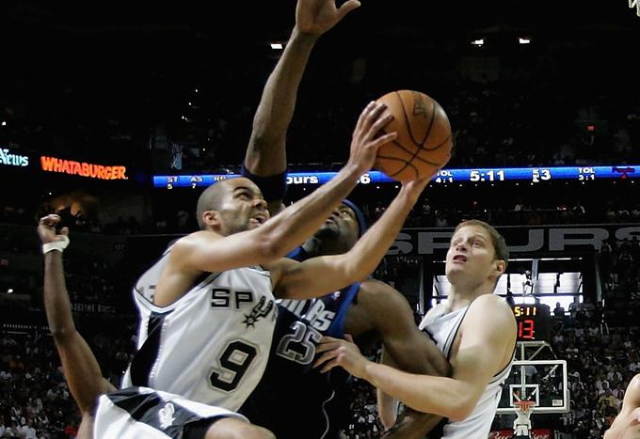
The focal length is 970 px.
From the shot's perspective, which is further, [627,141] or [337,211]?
[627,141]

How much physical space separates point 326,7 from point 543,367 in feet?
39.9

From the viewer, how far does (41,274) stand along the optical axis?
80.3ft

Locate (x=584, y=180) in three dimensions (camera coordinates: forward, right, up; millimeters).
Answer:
(23641, 6421, 961)

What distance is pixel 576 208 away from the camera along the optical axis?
23438mm

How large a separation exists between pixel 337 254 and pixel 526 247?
19.0 metres

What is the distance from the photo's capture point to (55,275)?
4.53 meters

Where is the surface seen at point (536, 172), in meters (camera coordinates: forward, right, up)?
(23.73, 5.30, 1.15)

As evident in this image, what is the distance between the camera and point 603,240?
2261 centimetres

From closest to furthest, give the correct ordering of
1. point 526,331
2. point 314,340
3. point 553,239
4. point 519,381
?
point 314,340, point 526,331, point 519,381, point 553,239

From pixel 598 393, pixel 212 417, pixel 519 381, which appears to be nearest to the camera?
pixel 212 417

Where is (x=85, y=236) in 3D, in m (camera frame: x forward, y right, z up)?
(25.31, -6.12, -0.44)

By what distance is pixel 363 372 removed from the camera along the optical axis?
3592 millimetres

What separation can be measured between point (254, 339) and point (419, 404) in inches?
26.2

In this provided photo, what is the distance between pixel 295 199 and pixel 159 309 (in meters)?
20.8

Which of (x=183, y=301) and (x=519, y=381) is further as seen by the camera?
(x=519, y=381)

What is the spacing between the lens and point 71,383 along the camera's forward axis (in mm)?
4770

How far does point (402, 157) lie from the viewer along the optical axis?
3.43 metres

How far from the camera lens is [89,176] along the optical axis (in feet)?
83.3

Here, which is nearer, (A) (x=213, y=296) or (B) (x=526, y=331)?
(A) (x=213, y=296)

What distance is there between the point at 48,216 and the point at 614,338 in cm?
1715

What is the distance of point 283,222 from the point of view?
324cm

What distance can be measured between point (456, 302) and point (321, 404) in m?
0.78
